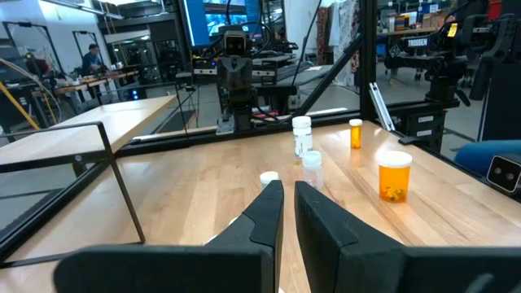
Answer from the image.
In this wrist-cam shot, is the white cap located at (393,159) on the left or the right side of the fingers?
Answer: right
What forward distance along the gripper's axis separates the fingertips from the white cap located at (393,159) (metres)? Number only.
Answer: 0.252
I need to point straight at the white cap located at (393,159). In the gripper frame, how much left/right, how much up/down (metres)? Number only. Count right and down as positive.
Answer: [0.176, 0.085]
